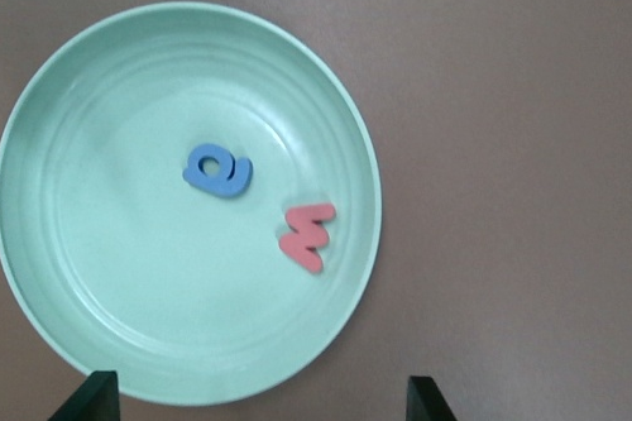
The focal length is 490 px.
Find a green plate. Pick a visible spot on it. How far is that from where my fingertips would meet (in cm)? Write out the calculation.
Where the fingertips would meet: at (263, 399), depth ≈ 16.4 cm
Green plate: at (154, 278), depth ≈ 26.7 cm
Ahead = object depth − fingertip depth = 26.7 − 16.4 = 10.3 cm
Right of the fingertips ≈ -6.6 cm
Down from the fingertips ≈ -2.7 cm
Distance = √(ahead² + right² + down²) = √(10.3² + (-6.6)² + (-2.7)²) = 12.5 cm
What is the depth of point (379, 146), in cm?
25.7
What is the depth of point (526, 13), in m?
0.246
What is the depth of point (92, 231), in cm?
26.9
